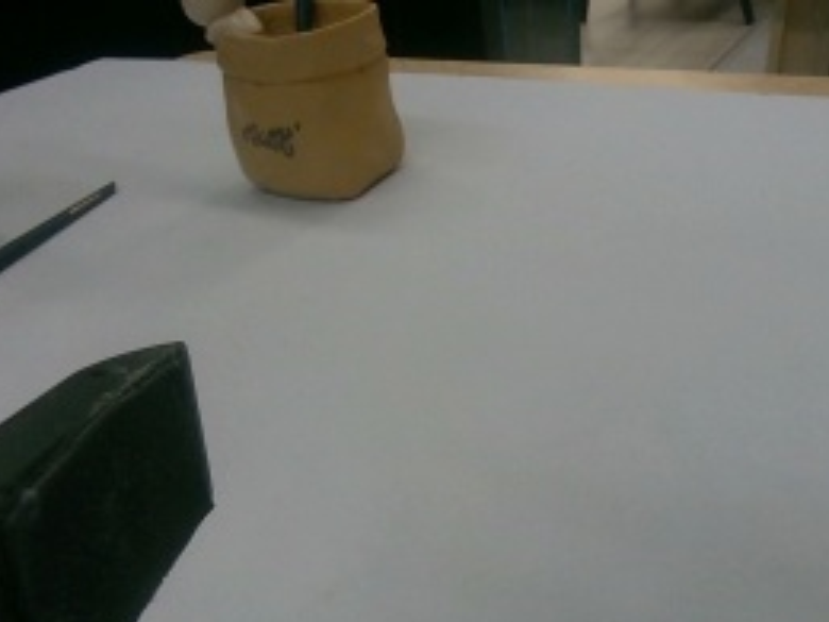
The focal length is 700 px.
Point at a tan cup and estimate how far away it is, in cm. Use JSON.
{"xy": [314, 125], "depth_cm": 31.4}
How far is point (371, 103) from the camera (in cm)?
32.5
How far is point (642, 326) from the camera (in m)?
0.231
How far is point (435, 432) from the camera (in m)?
0.204
